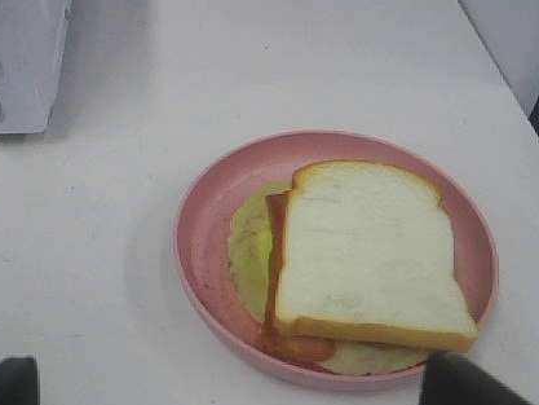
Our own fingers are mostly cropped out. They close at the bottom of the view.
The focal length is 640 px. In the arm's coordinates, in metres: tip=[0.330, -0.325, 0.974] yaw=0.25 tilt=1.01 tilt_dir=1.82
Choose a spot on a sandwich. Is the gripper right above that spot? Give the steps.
Sandwich: at (365, 251)
Spot straight below the gripper: below the picture
Error right in the picture ~ 0.089 m
Error up in the picture ~ 0.174 m
Picture right, in the arm's axes = (cos(yaw), sin(yaw)) = (cos(0.25), sin(0.25)) = (0.969, 0.247)
Picture up, in the arm's axes = (-sin(yaw), cos(yaw)) = (-0.247, 0.969)
Move = error right * picture right + error up * picture up = 0.089 * (0.969, 0.247) + 0.174 * (-0.247, 0.969) = (0.043, 0.191) m
New position = tip + move = (0.330, -0.325) + (0.043, 0.191) = (0.373, -0.134) m
Distance to move = sqrt(0.043**2 + 0.191**2) = 0.196 m
Lined up (within 0.02 m)? 0.196 >= 0.02, so no
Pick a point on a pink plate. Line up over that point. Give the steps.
Pink plate: at (203, 225)
Spot straight below the gripper: below the picture
Error right in the picture ~ -0.009 m
Error up in the picture ~ 0.229 m
Picture right, in the arm's axes = (cos(yaw), sin(yaw)) = (cos(0.25), sin(0.25)) = (0.969, 0.247)
Picture up, in the arm's axes = (-sin(yaw), cos(yaw)) = (-0.247, 0.969)
Move = error right * picture right + error up * picture up = -0.009 * (0.969, 0.247) + 0.229 * (-0.247, 0.969) = (-0.065, 0.220) m
New position = tip + move = (0.330, -0.325) + (-0.065, 0.220) = (0.265, -0.105) m
Distance to move = sqrt((-0.065)**2 + 0.220**2) = 0.229 m
Lined up to begin with (within 0.02 m)? 0.229 >= 0.02, so no
